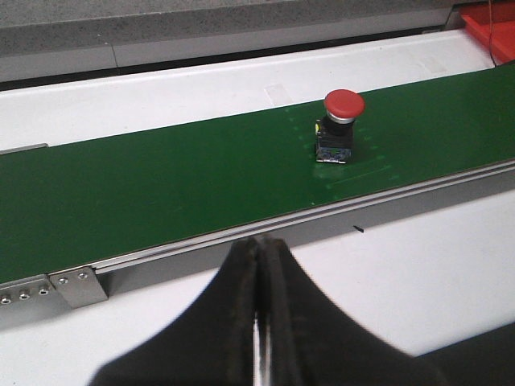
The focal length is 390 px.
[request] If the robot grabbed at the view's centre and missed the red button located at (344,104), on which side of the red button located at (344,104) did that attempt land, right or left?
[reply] left
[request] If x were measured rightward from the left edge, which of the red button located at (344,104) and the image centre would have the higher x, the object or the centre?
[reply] the object
